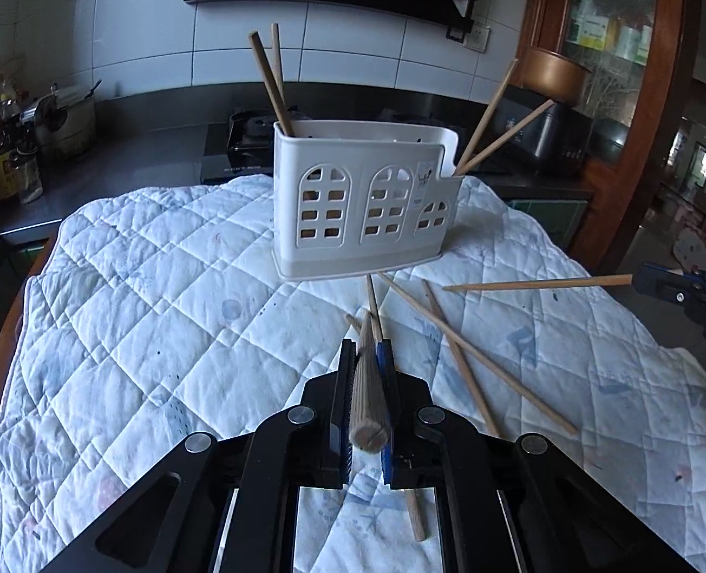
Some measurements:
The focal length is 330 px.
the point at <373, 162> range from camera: 266 mm
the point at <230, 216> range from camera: 405 mm
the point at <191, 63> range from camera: 714 mm
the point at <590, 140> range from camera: 882 mm
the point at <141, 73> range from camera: 667 mm
